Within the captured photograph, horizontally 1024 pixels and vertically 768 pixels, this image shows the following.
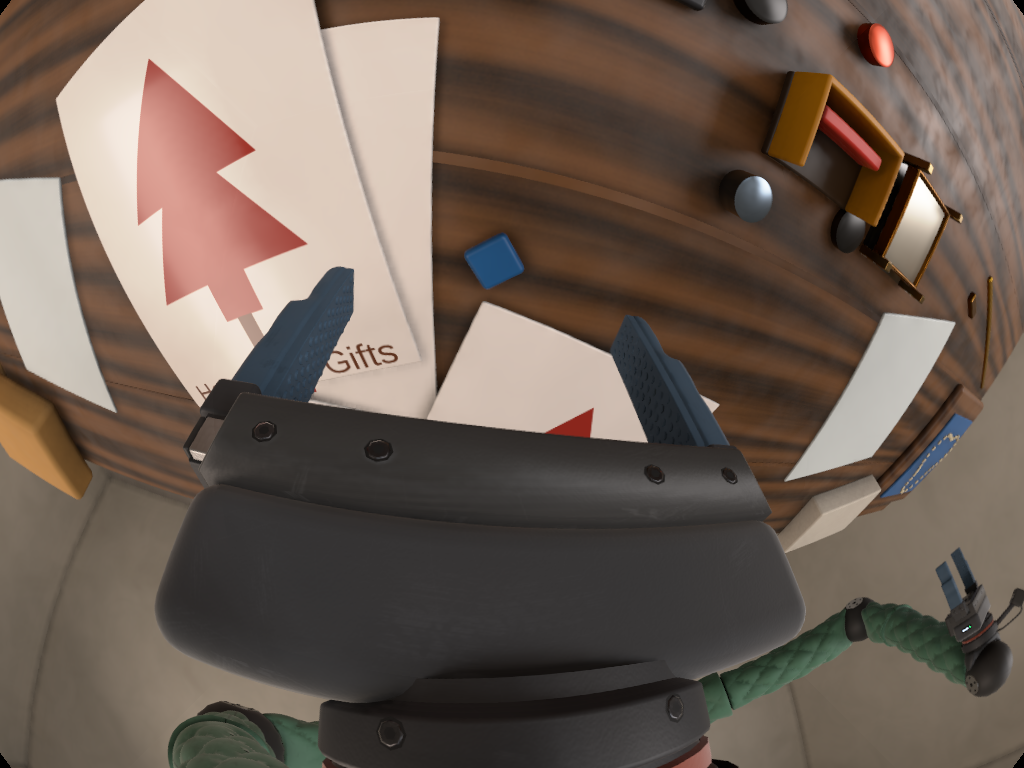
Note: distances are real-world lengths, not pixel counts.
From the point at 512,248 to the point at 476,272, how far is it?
24mm

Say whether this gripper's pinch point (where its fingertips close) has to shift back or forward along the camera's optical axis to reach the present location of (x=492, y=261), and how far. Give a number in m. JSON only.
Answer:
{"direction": "forward", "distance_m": 0.049}

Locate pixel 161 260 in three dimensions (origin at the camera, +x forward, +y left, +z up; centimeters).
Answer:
(16.9, 23.6, 8.3)

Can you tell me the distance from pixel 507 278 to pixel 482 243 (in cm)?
2.4

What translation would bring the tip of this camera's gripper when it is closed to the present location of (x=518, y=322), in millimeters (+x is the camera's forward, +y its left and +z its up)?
(80, -12, 8)

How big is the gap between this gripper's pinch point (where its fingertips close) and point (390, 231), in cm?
8.6

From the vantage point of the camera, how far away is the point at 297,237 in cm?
17.9

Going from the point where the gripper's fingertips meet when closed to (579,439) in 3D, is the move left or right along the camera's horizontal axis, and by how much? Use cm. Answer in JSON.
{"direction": "right", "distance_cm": 2.1}

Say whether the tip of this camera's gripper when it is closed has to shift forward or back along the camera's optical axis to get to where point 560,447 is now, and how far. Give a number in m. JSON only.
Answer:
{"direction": "back", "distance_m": 0.081}

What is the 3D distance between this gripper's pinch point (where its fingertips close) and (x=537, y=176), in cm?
8.3

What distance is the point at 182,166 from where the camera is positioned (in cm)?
13.5

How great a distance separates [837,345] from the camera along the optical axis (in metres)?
0.261

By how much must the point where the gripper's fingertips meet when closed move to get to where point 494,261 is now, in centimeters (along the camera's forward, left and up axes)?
(4.9, 0.1, 3.7)

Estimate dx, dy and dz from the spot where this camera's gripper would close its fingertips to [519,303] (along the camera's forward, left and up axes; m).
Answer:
(0.076, -0.013, 0.019)

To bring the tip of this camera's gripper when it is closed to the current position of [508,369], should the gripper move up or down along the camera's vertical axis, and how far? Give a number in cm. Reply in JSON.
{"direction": "down", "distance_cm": 2.0}

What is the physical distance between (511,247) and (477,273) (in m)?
0.024

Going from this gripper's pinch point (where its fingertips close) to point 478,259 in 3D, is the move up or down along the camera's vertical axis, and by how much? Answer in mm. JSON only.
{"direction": "up", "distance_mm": 38}

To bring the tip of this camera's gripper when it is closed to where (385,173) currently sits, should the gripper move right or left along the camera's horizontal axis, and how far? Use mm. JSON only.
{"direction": "left", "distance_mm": 56}

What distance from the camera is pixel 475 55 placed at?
132 millimetres

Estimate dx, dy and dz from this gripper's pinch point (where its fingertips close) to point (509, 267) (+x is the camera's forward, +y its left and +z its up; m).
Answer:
(0.052, -0.007, 0.034)
